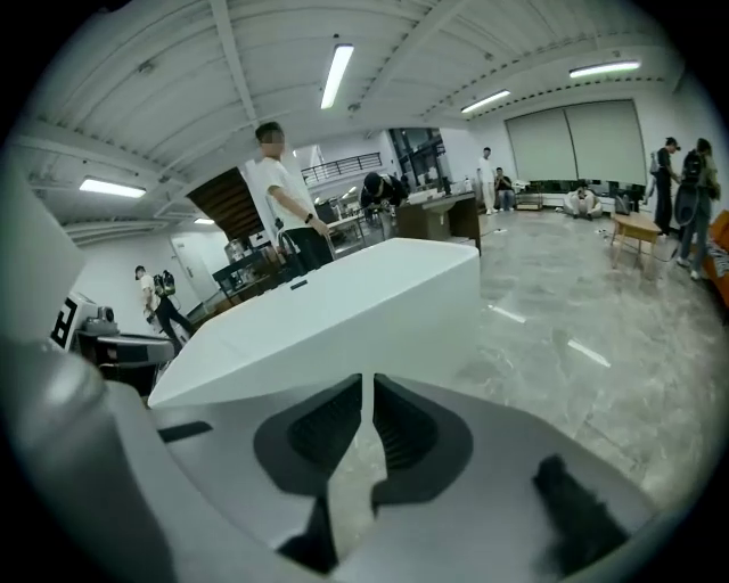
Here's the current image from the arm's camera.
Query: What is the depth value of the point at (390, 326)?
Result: 0.52 m
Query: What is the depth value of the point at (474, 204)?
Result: 1.59 m
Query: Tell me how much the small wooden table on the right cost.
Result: Can't tell from the photo.
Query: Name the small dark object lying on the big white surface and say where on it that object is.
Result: A small, dark, flat object is on the white surface, near its far edge.
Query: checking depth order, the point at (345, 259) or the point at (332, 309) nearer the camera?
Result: The point at (332, 309)
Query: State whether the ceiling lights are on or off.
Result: They are on.
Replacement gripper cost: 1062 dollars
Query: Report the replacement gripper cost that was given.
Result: The replacement gripper cost is 1062 dollars.
